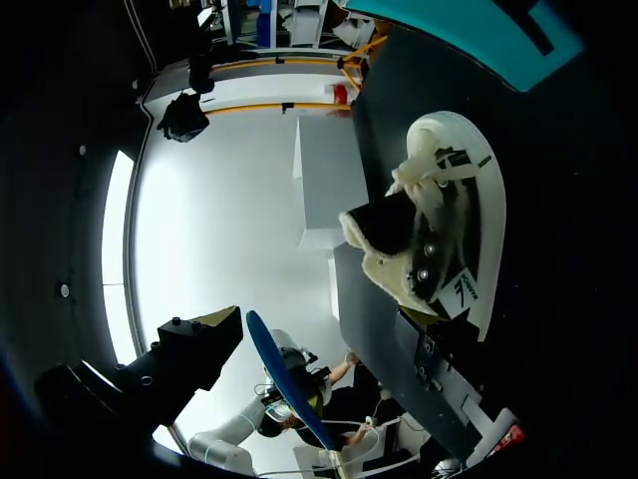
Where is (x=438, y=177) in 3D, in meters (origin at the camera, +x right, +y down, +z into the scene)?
(0.090, -0.045, 0.138)

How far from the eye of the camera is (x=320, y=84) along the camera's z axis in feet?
5.897

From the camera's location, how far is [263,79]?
5.323ft

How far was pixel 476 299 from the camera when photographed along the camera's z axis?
133 mm

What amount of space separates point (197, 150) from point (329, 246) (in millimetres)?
1694

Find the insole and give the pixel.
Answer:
(283, 384)

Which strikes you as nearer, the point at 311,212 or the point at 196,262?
the point at 311,212

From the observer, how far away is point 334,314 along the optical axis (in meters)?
1.594

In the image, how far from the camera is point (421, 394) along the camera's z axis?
0.236m

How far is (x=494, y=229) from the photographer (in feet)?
0.417

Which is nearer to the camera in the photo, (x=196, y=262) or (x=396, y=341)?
(x=396, y=341)

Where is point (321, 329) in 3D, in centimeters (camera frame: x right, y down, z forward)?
(0.9, 74.2, 156.8)

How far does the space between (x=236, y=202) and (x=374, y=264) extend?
1603mm

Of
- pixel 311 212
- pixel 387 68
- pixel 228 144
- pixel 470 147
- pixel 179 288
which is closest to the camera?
pixel 470 147

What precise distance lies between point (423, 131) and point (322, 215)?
290 mm

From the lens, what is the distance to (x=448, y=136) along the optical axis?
0.448 ft

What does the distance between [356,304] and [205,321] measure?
54.2 centimetres

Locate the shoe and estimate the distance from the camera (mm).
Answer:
(439,235), 139 mm

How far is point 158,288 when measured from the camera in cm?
141.5
